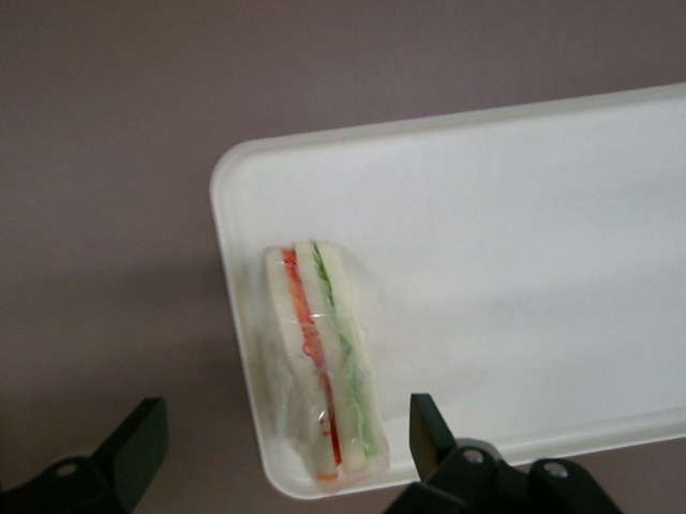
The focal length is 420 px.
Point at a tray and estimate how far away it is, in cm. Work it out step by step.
Position in the image: (515, 267)
Opposite edges: (445, 116), (488, 439)
Apparent size = √((488 − 445)² + (439 − 116)²) = 326 px
Physical size ≈ 24.8 cm
Depth = focal length × physical size ÷ apparent size = 420 × 24.8 ÷ 326 = 32.0 cm
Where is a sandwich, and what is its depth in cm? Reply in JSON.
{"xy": [319, 363], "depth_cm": 24.7}
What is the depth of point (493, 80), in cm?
28.8
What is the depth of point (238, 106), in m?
0.282
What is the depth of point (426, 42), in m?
0.282
